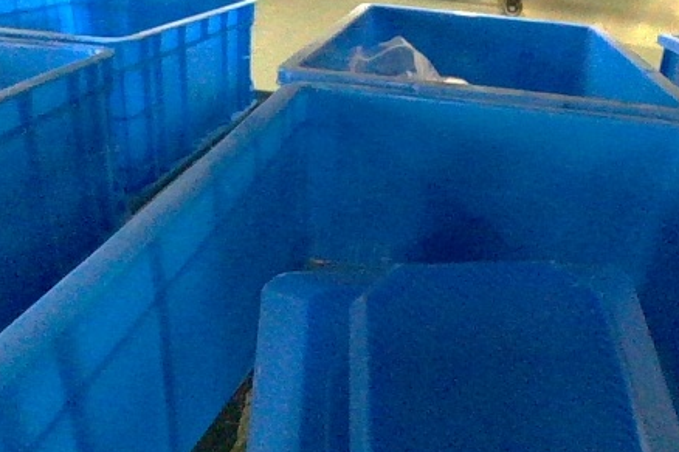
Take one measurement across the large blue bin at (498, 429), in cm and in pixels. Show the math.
Actual size ≈ 4.5 cm
Edge pixels: (250, 429), (678, 429)
Size in pixels = 678 − 250 = 428 px
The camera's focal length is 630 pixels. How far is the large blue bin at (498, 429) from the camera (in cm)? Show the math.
Distance from the camera = focal length × actual size / size in pixels = 630 × 4.5 / 428 = 6.6 cm
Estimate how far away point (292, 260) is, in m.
0.499
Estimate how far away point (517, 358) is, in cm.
6.7
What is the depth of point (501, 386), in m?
0.065
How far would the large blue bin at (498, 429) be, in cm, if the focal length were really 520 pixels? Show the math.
Distance from the camera = focal length × actual size / size in pixels = 520 × 4.5 / 428 = 5.5 cm
